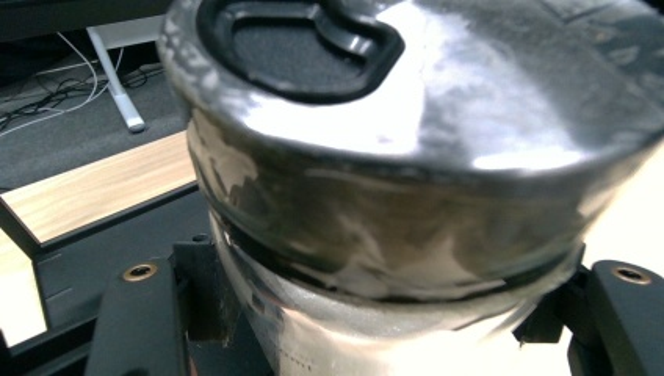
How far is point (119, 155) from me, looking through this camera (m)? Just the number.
0.387
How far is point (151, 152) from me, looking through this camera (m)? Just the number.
0.394
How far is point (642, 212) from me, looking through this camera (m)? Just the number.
0.296
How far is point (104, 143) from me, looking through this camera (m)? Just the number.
1.494
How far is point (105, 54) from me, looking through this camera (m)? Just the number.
1.635
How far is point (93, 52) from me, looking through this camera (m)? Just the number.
1.774
